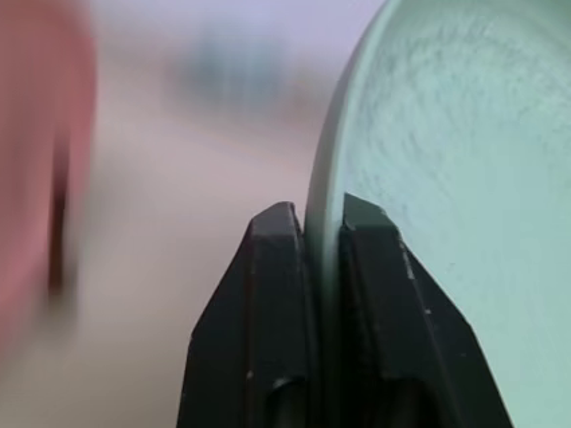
As far as I can tell, the surface at (x=265, y=266) is 7.1 cm from the camera.
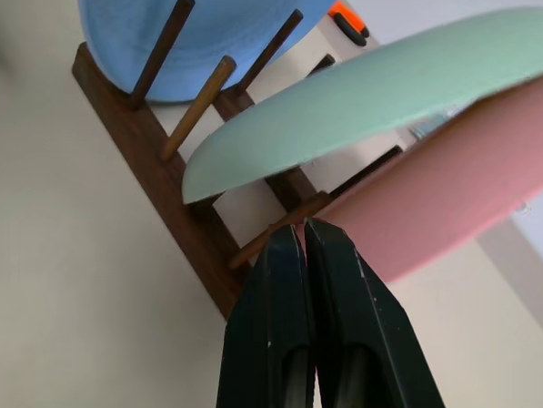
As far as I can tell, the surface at (x=412, y=90) is 10.0 cm from the camera.
